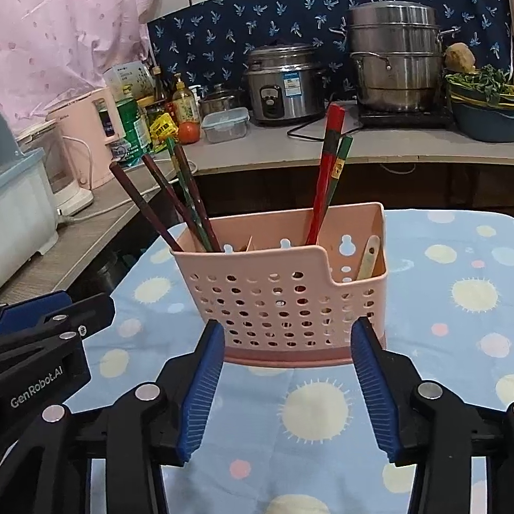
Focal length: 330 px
Input: In this image, which is closer: the basket at (286, 306) or the red chopstick at (334, 113)?
Output: the red chopstick
Input: The basket at (286, 306) — how wide is it in reality?
Output: 17.6 cm
Input: how far apart the red chopstick at (334, 113) and the basket at (286, 306)
Output: 16.5 cm
